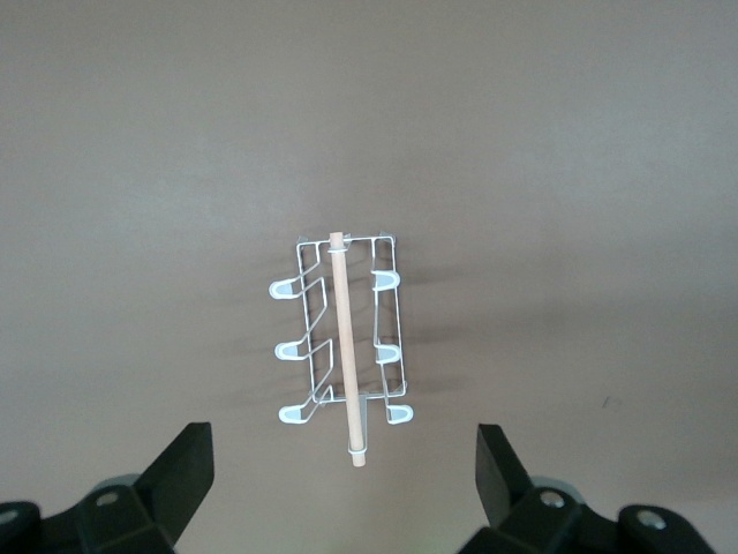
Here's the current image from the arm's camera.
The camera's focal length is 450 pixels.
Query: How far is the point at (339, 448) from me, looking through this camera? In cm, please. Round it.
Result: 66 cm
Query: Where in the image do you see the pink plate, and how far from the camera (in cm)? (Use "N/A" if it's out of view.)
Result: N/A
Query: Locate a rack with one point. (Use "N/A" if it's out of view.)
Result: (343, 346)
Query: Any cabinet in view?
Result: No
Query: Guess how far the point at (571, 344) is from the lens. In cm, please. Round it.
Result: 64 cm
